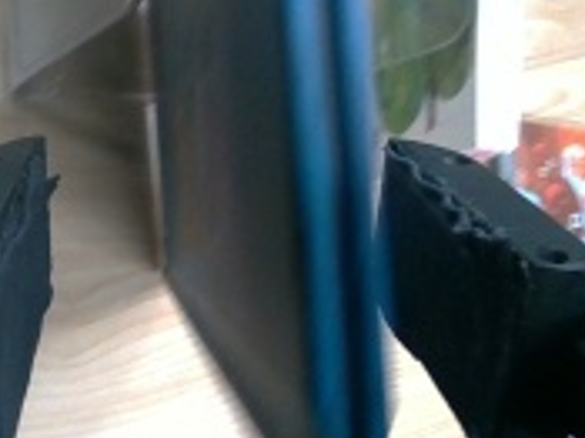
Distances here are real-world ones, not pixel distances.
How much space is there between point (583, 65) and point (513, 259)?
54.4cm

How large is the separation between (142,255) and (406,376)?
182 mm

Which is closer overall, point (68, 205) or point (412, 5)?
point (68, 205)

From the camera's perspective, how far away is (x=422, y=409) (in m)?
0.450

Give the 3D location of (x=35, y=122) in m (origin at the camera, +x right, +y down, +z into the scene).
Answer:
(-0.117, -0.044, 0.315)

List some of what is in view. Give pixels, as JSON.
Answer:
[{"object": "blue-covered book", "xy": [272, 148]}]

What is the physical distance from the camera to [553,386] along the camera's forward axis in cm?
8.4

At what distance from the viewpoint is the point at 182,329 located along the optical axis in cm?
35.6

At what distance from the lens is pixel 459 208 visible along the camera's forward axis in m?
0.091

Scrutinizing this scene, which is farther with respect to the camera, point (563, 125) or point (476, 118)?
point (563, 125)

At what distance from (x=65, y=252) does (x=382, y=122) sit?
17.1 centimetres

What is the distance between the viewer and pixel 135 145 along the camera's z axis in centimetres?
34.6

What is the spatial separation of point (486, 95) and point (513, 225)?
228 mm

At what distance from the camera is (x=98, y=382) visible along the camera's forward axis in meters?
0.328

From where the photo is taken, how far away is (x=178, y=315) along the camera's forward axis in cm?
35.5

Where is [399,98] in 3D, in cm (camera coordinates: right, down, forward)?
(4.9, -5.8, 36.2)

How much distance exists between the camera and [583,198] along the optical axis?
1.724ft

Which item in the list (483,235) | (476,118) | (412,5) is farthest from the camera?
(412,5)
